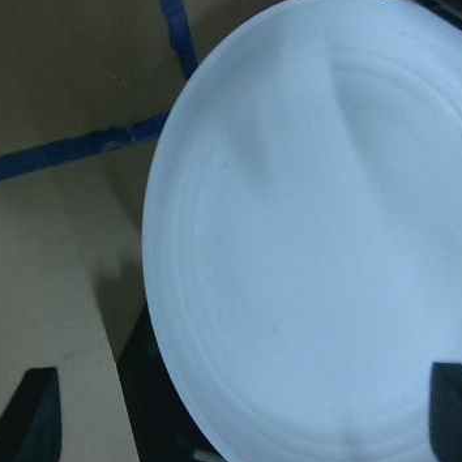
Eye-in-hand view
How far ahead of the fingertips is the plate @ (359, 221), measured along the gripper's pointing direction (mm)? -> about 112 mm
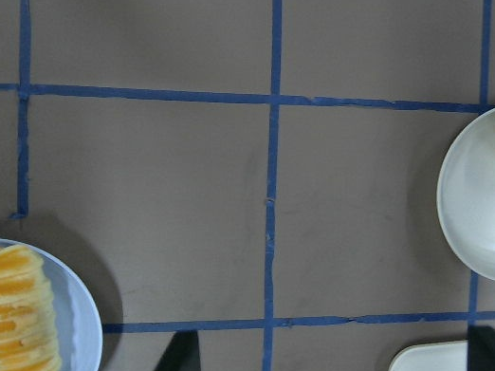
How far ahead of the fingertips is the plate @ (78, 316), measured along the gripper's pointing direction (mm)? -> about 269 mm
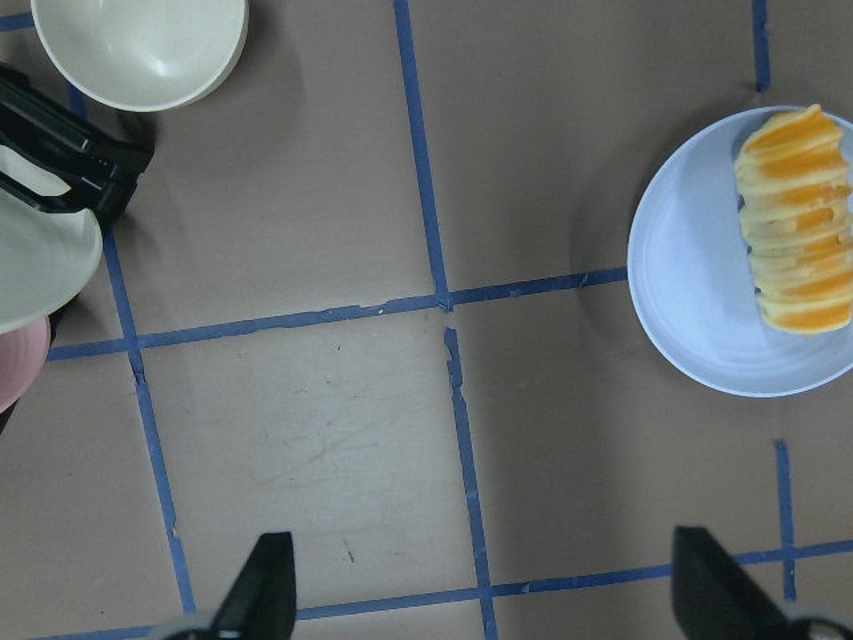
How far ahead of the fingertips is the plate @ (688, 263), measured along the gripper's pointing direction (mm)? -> about 299 mm
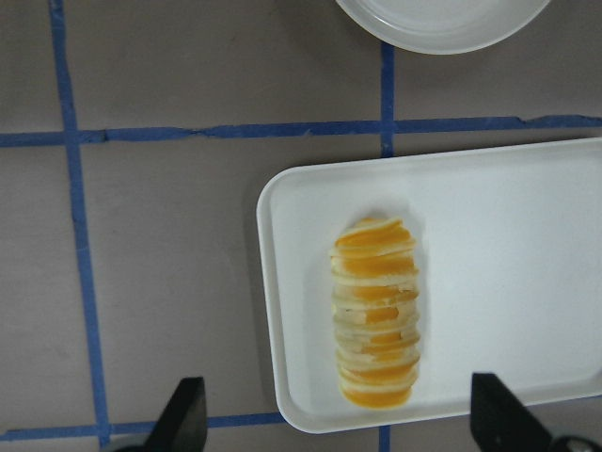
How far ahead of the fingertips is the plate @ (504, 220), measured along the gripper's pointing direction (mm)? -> about 200 mm
